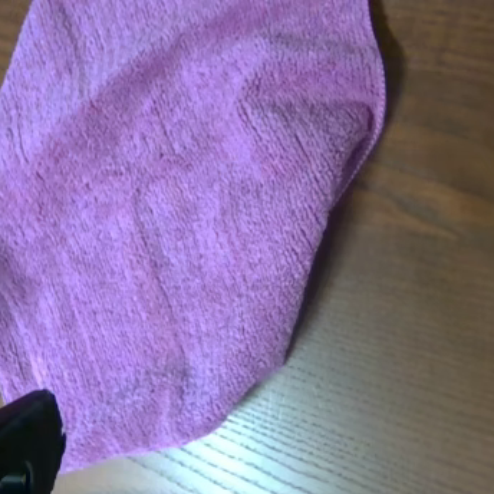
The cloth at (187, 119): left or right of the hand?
left
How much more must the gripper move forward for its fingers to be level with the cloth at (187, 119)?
7.9 in
